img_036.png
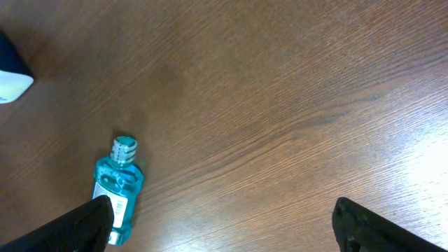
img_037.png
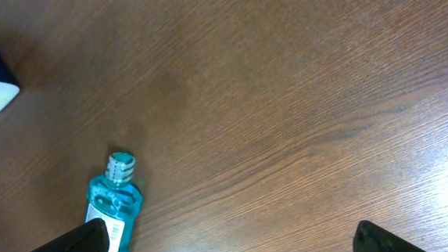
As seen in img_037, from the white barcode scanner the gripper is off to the right.
